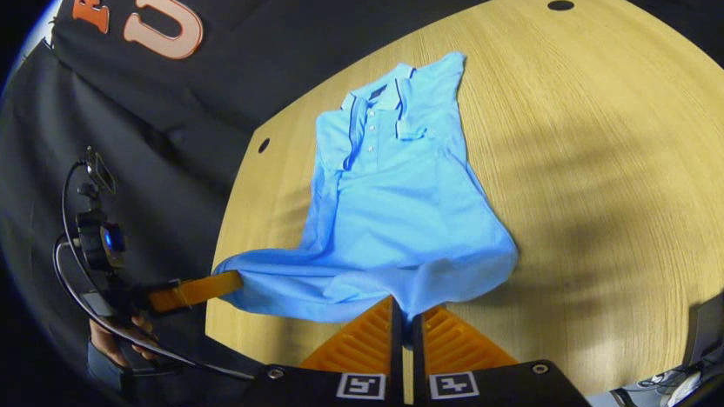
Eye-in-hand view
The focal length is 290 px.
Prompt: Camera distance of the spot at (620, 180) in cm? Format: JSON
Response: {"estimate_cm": 16.4}

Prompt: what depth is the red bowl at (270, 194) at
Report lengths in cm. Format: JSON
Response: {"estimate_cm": null}

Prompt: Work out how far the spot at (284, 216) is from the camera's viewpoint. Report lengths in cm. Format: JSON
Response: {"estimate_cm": 49.4}

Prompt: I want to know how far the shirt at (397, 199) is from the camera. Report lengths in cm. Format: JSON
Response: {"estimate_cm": 32.8}

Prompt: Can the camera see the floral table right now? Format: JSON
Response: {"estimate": false}

